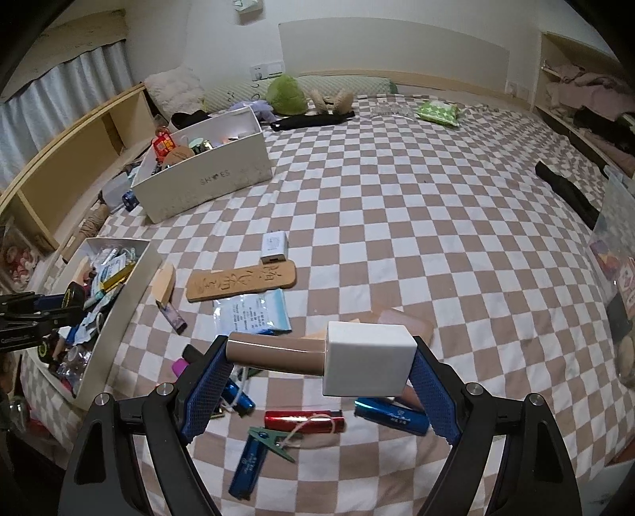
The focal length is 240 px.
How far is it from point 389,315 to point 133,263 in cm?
40.0

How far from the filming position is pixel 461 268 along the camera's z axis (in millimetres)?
307

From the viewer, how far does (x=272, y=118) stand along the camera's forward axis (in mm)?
701

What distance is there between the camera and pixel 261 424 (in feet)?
0.711

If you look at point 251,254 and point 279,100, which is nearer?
point 251,254

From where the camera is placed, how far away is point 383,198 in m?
0.416

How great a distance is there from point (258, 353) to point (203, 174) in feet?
1.511

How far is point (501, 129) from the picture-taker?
1.980 ft

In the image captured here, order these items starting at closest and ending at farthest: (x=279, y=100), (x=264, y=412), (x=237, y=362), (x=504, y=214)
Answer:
(x=237, y=362)
(x=264, y=412)
(x=504, y=214)
(x=279, y=100)

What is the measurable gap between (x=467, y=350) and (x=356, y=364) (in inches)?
8.63

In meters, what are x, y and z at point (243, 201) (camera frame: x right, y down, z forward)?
(-0.152, -0.143, 0.460)

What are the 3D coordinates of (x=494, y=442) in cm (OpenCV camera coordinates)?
(18.4, 17.8, 16.1)

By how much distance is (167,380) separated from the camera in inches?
9.86

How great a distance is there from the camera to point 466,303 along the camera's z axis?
273 millimetres

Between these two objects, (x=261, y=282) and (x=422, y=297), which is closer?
(x=422, y=297)

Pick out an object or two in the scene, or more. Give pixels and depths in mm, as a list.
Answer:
- white square cap [369,360]: 92 mm
- blue packet [254,311]: 290 mm
- red lighter [301,417]: 212 mm
- engraved wooden plaque [241,281]: 328 mm
- white charger [275,247]: 338 mm

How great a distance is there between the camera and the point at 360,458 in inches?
7.30

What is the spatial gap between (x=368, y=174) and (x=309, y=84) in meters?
0.766
